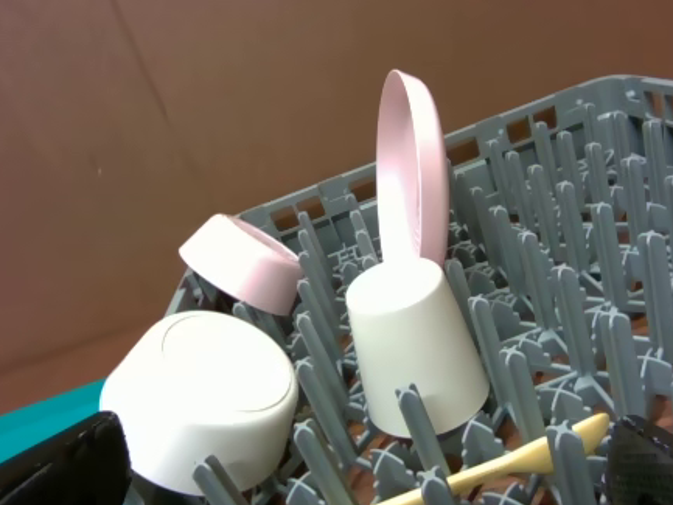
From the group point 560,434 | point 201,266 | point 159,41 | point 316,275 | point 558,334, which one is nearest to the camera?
point 560,434

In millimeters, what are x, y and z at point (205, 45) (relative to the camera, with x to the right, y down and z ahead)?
(-136, -217, 537)

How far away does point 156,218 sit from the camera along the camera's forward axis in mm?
619

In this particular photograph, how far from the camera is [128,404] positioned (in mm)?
282

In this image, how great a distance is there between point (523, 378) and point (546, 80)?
1.403ft

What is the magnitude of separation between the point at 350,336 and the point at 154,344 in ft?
0.643

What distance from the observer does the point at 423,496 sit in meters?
0.200

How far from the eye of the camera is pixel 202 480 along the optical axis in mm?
244

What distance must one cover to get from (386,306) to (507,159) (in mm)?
346

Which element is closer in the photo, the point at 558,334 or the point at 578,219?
the point at 558,334

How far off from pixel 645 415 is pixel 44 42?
62.2 centimetres

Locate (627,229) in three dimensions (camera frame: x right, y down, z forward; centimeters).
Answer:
(25.4, -2.0, 42.5)

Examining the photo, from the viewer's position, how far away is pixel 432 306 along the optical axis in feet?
0.875

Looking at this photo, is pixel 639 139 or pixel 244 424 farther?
pixel 639 139

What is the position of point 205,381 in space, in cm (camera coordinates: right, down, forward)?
(-7.3, 7.3, 28.8)

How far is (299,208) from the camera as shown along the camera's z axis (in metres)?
0.584

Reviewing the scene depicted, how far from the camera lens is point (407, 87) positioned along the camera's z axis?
0.336 meters

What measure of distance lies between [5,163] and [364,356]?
0.520 meters

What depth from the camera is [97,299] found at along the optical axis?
666 millimetres

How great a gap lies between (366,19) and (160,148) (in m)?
0.268

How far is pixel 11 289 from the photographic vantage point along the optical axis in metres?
0.658

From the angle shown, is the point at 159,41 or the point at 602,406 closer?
the point at 602,406

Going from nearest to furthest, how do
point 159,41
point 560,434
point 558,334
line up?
point 560,434 < point 558,334 < point 159,41
